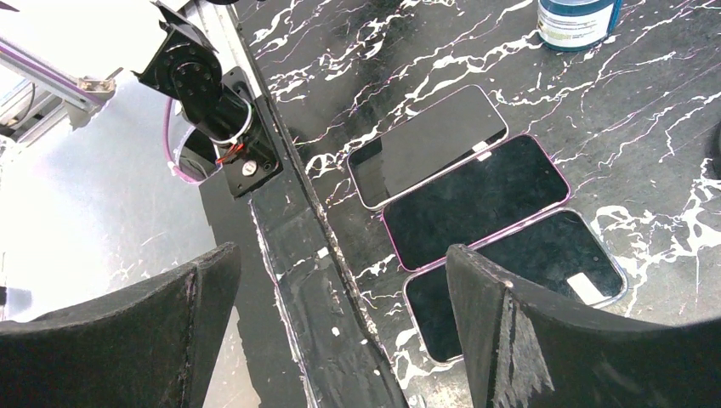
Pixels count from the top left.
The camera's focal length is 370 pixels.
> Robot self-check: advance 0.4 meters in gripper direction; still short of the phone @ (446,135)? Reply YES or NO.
NO
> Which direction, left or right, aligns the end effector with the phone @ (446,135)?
right
